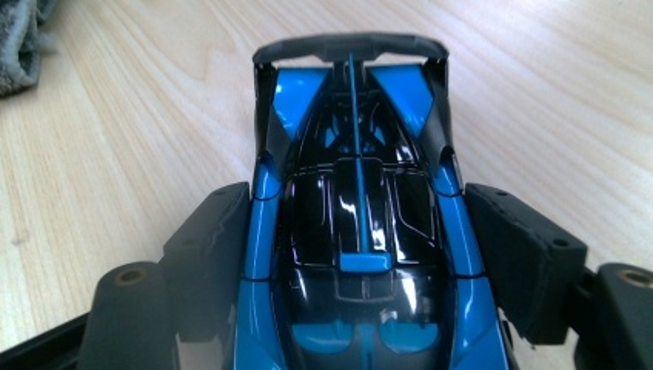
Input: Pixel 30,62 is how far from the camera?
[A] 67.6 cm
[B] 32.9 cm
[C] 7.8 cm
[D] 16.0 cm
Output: D
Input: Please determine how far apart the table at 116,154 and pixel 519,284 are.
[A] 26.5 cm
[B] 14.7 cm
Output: B
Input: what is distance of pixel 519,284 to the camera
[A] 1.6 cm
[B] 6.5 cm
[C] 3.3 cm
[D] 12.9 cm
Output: B
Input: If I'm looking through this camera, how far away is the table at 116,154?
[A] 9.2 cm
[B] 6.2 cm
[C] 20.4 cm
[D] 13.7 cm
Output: D
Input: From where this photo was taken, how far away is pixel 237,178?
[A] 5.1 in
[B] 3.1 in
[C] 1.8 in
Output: A
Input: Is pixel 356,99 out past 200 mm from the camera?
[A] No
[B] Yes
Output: A
